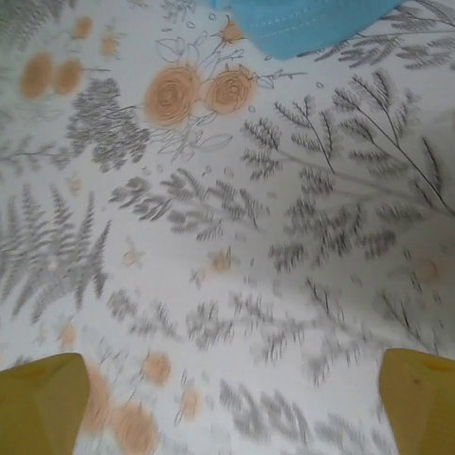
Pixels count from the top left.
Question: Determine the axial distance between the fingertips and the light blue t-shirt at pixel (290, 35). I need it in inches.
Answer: 6 in

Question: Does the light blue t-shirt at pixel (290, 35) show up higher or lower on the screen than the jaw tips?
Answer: higher

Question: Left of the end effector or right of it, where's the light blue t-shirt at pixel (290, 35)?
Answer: right

